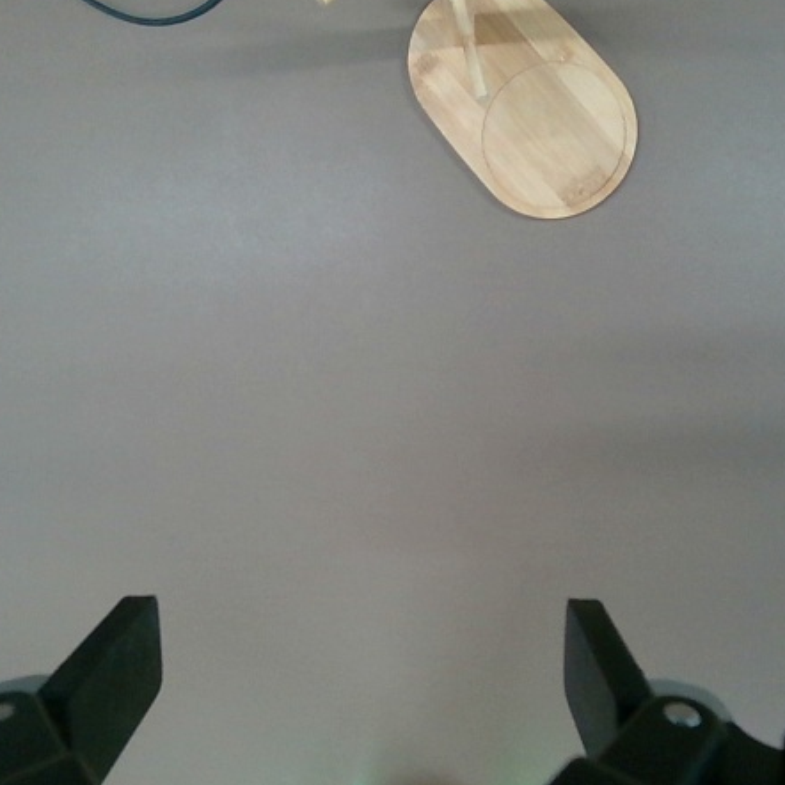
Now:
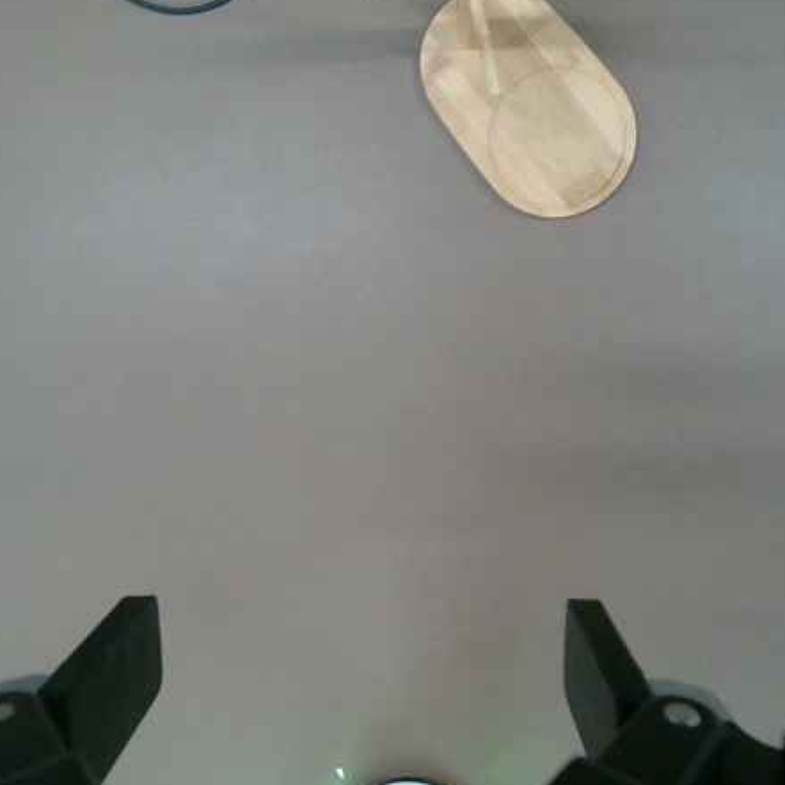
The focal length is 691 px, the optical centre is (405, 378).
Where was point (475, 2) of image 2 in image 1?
out of view
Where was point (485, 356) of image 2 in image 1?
[487, 364]
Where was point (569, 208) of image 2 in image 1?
[568, 208]
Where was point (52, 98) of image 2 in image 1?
[36, 117]
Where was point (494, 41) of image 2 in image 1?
[481, 38]
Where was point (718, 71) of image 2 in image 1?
[722, 58]
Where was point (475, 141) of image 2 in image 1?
[468, 142]
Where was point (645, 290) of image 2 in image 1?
[652, 290]
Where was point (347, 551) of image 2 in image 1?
[353, 567]
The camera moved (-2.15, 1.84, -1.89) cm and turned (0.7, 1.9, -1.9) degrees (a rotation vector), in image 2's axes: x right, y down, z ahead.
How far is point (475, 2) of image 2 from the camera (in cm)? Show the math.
Same point in image 1: out of view, so can't triangulate
Estimated depth ≈ 49.3 cm
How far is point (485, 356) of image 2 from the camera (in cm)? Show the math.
Same point in image 1: (487, 364)
Lens distortion: small
Without the rotation = (487, 364) rotated by (-0.7, -1.9, 1.9) degrees = (464, 375)
Parallax in x = 464 - 485 = -21 px
Pixels from centre = 464 - 405 = 59 px
Depth = (focal length * move right - pixels from centre * move ahead) / parallax = (691 * (-2.15) - 59 * (-1.89)) / (-21) = (-1485.65 - (-111.51)) / (-21) = -1374.14 / (-21) = 65.4 cm
